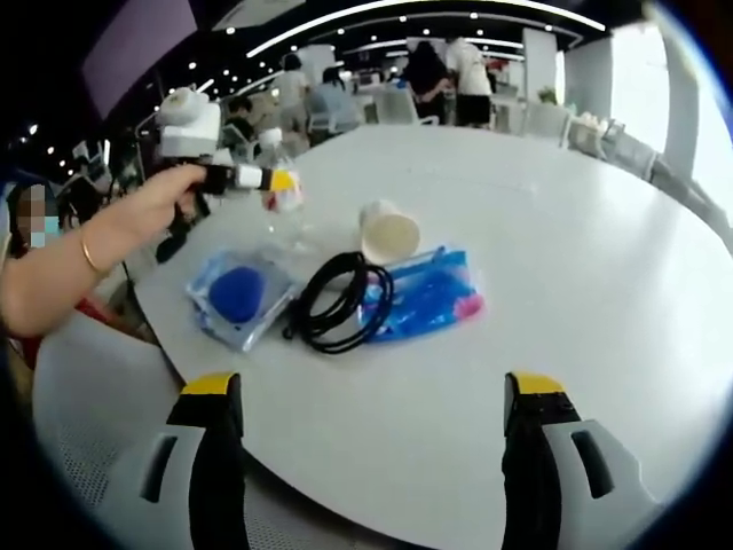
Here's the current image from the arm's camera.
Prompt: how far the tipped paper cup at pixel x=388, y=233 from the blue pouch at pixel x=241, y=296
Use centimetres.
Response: About 20.2 centimeters, straight-line.

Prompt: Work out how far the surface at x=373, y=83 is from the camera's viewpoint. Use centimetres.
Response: Depth: 263.9 centimeters.

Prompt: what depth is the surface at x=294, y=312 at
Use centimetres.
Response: That's 25.0 centimeters.

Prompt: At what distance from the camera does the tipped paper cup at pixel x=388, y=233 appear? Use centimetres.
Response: I'd estimate 28.3 centimeters.

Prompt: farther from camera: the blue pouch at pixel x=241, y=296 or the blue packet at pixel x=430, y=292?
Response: Farther: the blue pouch

